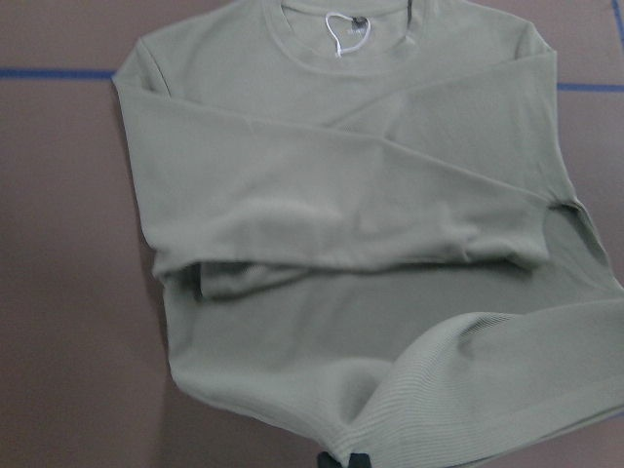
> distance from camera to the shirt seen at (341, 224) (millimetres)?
463 millimetres
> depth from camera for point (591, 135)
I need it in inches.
23.6 inches
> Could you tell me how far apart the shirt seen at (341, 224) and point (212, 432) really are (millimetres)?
232 millimetres
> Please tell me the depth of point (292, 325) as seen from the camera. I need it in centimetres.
43.2 centimetres
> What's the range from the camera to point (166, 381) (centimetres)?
41.2 centimetres
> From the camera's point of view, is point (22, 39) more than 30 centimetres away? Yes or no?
yes
